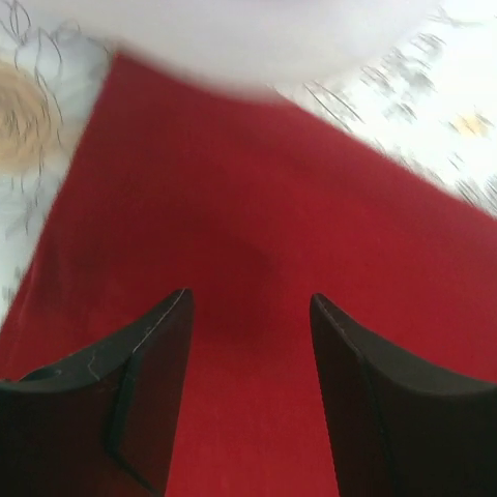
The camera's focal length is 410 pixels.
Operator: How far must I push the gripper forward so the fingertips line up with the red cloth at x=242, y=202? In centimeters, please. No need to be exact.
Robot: Approx. 4 centimeters.
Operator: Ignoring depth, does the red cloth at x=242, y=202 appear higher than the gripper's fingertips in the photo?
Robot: Yes.
